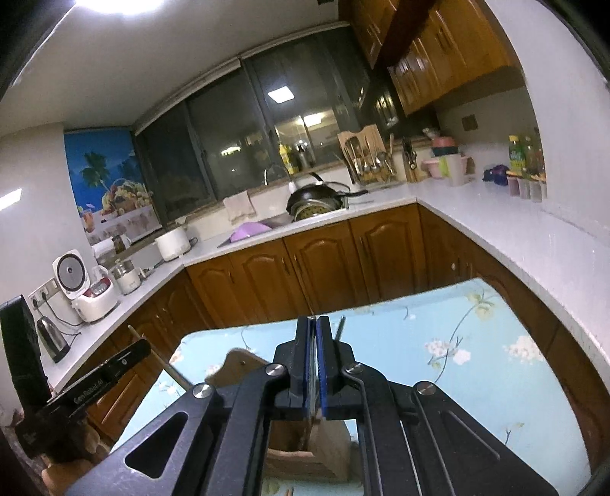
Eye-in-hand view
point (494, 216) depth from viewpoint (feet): 1.8
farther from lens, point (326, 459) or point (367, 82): point (367, 82)
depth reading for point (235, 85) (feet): 4.9
